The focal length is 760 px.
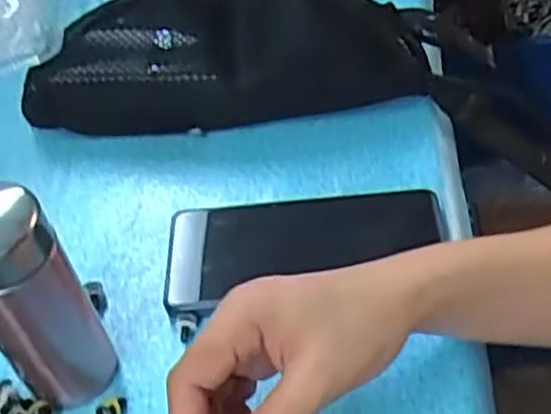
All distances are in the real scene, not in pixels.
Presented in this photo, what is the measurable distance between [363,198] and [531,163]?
169 millimetres

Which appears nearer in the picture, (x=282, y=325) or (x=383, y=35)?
(x=282, y=325)

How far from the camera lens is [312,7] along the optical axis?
52.4 centimetres

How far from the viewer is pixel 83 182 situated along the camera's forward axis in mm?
536

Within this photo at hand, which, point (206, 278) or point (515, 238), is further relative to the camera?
point (206, 278)

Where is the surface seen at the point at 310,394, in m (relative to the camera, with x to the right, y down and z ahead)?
(0.015, 0.080, 0.321)

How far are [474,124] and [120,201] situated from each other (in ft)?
0.84

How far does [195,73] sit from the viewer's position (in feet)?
1.72

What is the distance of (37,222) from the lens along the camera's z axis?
0.35 m

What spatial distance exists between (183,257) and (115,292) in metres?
0.05

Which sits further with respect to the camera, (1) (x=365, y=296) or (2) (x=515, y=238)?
(2) (x=515, y=238)

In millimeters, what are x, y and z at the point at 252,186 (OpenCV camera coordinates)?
(-15, -13, 518)

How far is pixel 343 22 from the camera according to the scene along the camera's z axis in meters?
0.53

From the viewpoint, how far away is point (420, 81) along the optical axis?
550 mm

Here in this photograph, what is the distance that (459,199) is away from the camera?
1.647ft

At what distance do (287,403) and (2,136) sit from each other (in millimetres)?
343

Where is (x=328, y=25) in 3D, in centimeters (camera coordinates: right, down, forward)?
(3.7, -12.3, 52.9)

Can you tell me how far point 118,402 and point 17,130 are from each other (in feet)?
0.81

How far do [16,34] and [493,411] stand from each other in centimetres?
40.0

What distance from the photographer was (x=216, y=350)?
0.32 m

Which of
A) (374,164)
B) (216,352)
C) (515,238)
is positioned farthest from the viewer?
(374,164)

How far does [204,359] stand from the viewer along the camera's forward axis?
319 mm

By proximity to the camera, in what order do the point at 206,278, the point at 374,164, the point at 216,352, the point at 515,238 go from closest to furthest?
the point at 216,352, the point at 515,238, the point at 206,278, the point at 374,164
